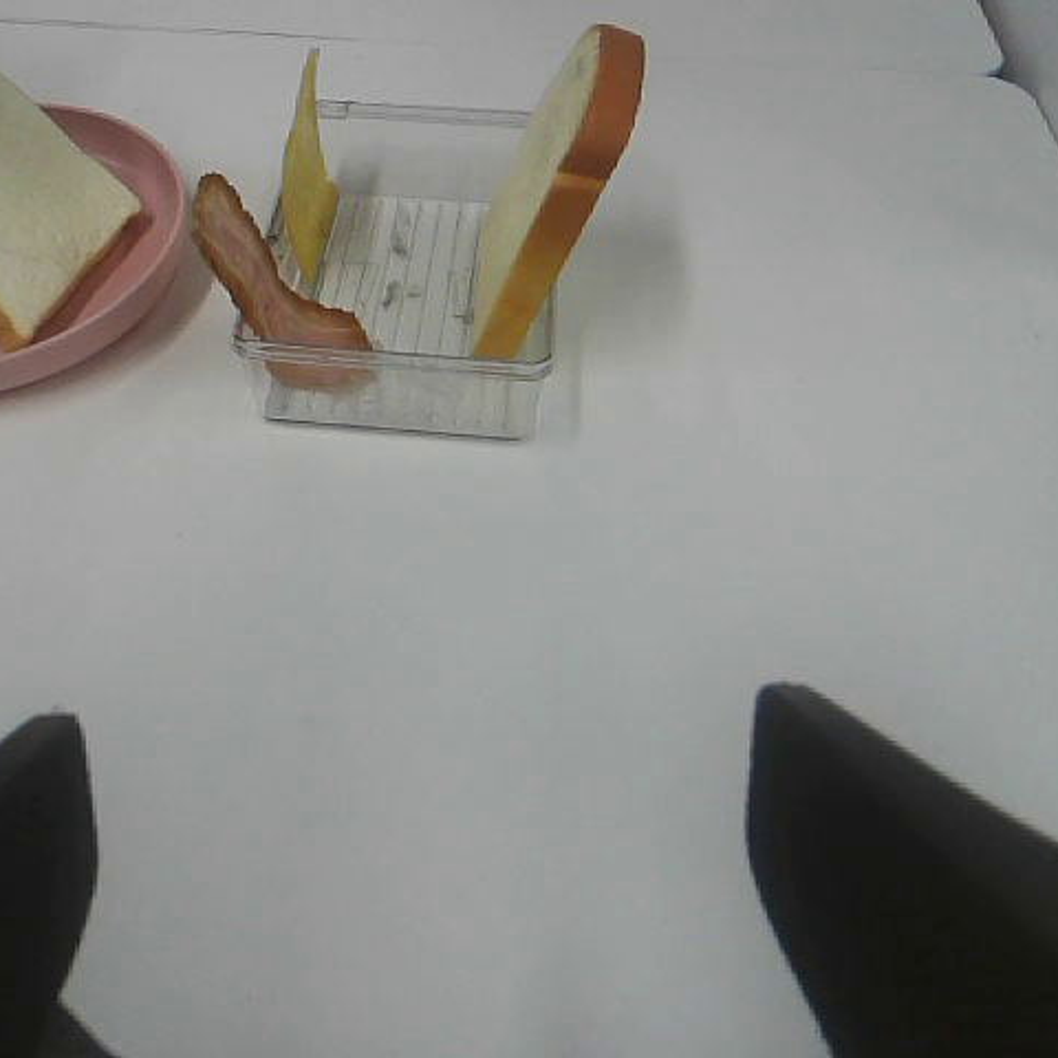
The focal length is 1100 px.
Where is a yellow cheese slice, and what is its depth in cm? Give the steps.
Pixel: (307, 188)
Opposite edges: (310, 49), (310, 283)
Apparent size = 283 − 49 = 234 px
Real size ≈ 10.7 cm
Depth = focal length × real size ÷ apparent size = 1100 × 10.7 ÷ 234 = 50.3 cm
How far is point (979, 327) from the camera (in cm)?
51.2
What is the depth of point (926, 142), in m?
0.608
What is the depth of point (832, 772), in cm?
10.1
